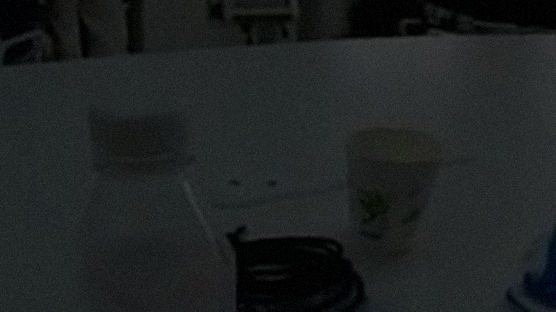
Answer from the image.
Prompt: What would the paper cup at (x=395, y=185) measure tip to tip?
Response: 10 cm or so.

